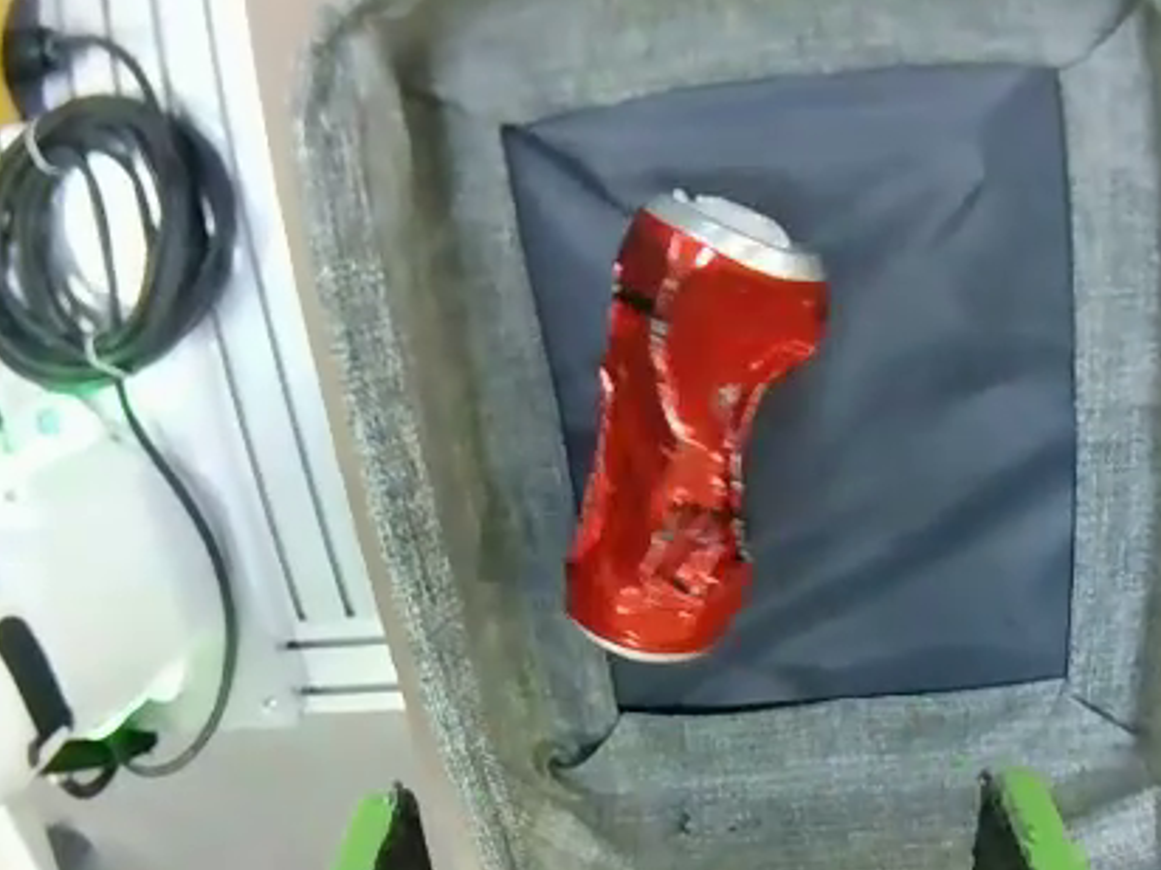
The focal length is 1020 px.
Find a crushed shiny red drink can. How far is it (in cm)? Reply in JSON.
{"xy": [719, 305], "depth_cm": 25.9}
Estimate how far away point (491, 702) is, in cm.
30.6
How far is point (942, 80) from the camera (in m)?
0.260
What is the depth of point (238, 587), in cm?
53.0
